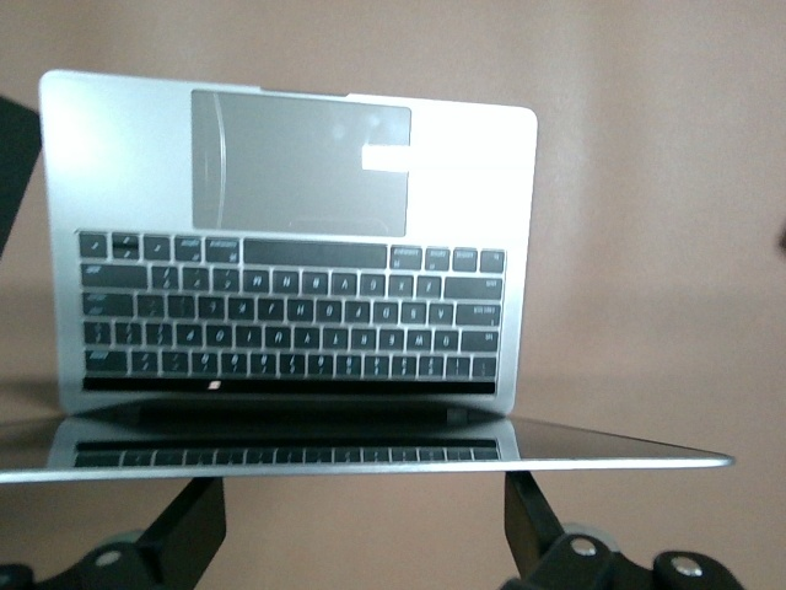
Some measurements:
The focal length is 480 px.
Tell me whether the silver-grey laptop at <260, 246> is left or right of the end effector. I'd say left.
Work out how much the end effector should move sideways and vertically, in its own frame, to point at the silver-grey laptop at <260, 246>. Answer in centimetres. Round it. Shift 8 cm to the left and 8 cm up.
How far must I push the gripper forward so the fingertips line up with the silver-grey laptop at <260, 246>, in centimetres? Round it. 15 cm from the fingertips.
